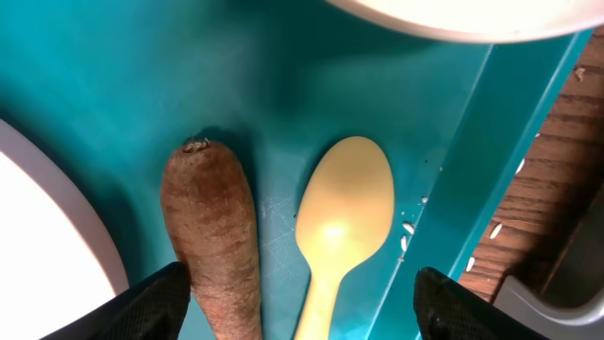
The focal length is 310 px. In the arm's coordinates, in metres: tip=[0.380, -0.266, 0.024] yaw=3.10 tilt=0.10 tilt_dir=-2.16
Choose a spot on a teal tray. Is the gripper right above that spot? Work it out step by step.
Teal tray: at (274, 76)
Where the gripper would land: (298, 246)
Error right in the image ≈ -0.007 m
Error up in the image ≈ 0.059 m
Image right, in the arm's axes = (cos(yaw), sin(yaw)) = (cos(3.10), sin(3.10)) = (-0.999, 0.042)
Image up, in the arm's axes = (-sin(yaw), cos(yaw)) = (-0.042, -0.999)
Move = error right · image right + error up · image up = -0.007 · (-0.999, 0.042) + 0.059 · (-0.042, -0.999) = (0.005, -0.059) m
New position = tip + move = (0.380, -0.266) + (0.005, -0.059) = (0.385, -0.325) m
Distance to move = √(0.005² + (-0.059)²) = 0.059 m
Lined up (within 0.02 m)? 0.059 ≥ 0.02, so no
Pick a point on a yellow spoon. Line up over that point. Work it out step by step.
Yellow spoon: at (346, 206)
Where the gripper would land: (298, 246)
Error right in the image ≈ 0.016 m
Error up in the image ≈ 0.017 m
Image right, in the arm's axes = (cos(yaw), sin(yaw)) = (cos(3.10), sin(3.10)) = (-0.999, 0.042)
Image up, in the arm's axes = (-sin(yaw), cos(yaw)) = (-0.042, -0.999)
Move = error right · image right + error up · image up = 0.016 · (-0.999, 0.042) + 0.017 · (-0.042, -0.999) = (-0.017, -0.016) m
New position = tip + move = (0.380, -0.266) + (-0.017, -0.016) = (0.363, -0.282) m
Distance to move = √((-0.017)² + (-0.016)²) = 0.023 m
Lined up before moving (within 0.02 m)? 0.023 ≥ 0.02, so no
